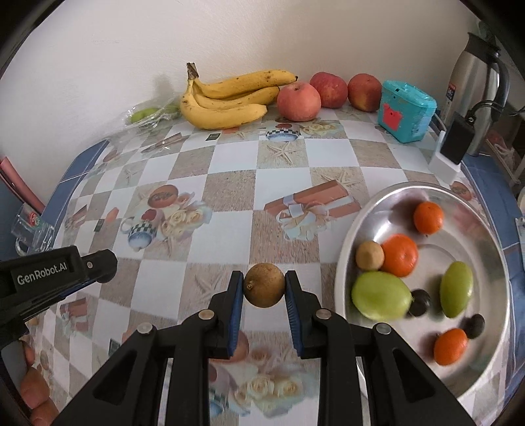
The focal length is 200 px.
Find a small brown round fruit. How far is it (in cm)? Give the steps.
Location: (264, 285)
Opposite edges: (264, 262), (264, 308)
Span in the image = 308 - 262 = 46 px
Actual span ≈ 2.6 cm
Depth = focal length * actual span / span in the image = 200 * 2.6 / 46 = 11.3 cm
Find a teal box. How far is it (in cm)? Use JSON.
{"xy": [405, 111], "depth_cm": 20.0}
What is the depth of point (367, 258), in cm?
14.1
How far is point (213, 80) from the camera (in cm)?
34.9
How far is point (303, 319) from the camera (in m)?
0.07
